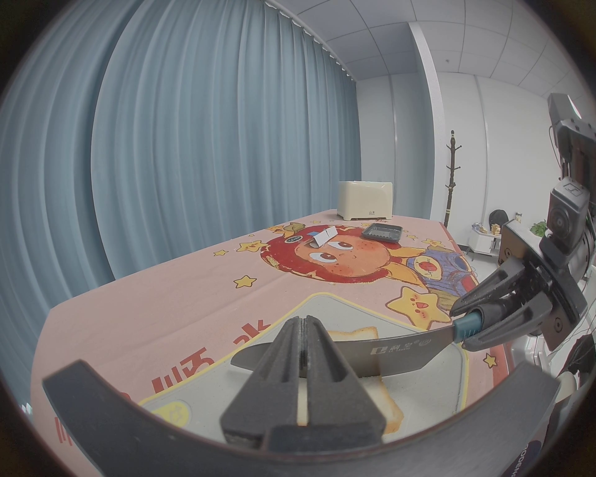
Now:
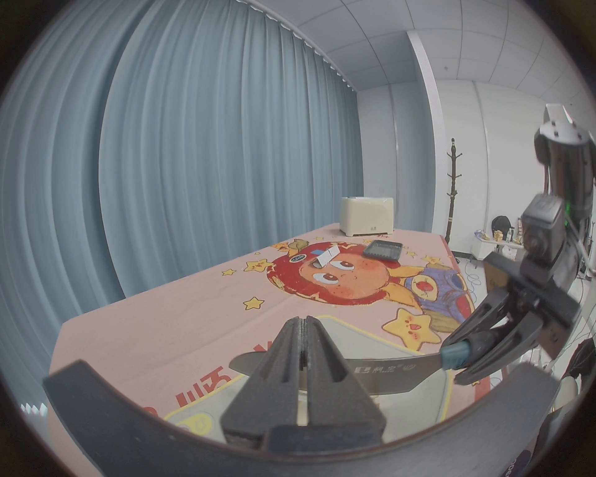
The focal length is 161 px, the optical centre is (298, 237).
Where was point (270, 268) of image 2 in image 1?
[264, 248]
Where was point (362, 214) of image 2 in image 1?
[361, 198]
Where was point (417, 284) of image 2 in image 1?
[420, 264]
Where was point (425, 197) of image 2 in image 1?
[423, 189]
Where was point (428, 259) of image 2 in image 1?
[429, 242]
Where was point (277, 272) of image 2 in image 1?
[272, 252]
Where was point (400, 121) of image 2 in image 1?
[400, 112]
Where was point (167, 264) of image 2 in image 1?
[160, 251]
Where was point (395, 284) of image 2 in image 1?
[396, 264]
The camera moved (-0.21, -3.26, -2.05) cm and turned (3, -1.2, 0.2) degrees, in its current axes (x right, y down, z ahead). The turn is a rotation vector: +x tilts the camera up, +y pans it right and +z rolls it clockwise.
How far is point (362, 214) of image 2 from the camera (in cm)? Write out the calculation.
In image 1: (361, 198)
Lens distortion: small
Corrected for the turn = (361, 198) rotated by (-3, 1.2, -0.2) degrees = (364, 206)
Disparity in y = 206 - 214 = -8 px, too small to triangulate
Depth ≈ 64.1 cm
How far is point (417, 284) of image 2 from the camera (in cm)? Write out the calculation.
In image 1: (420, 264)
Lens distortion: too large to triangulate
Depth ≈ 28.8 cm
